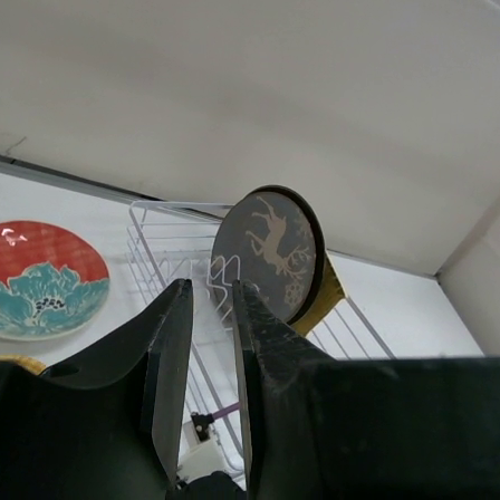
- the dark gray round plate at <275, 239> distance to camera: 0.651 m
